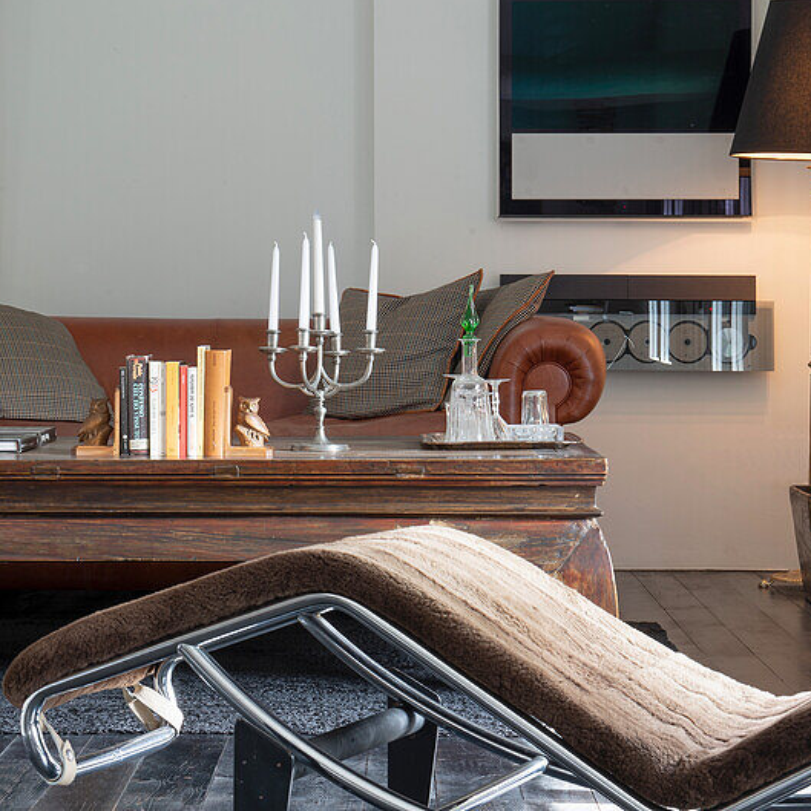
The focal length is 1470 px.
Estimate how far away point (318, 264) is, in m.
3.111
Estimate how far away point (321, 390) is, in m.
3.209
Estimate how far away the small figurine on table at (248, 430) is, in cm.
318.6
